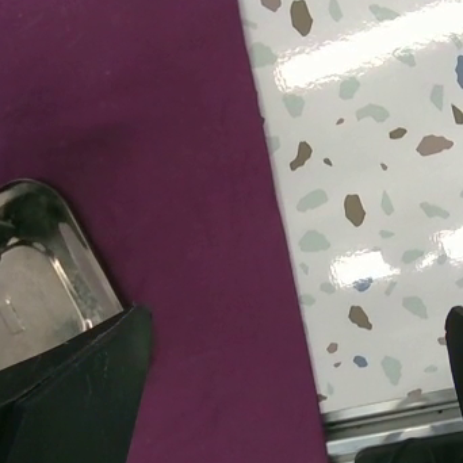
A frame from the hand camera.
**Question:** At what distance from the camera does the shiny steel tray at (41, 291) appear, in m?
**Answer:** 0.38

**Question:** what sideways move puts the gripper in line with the shiny steel tray, in m? Use signs: + is right.
**Answer:** -0.19

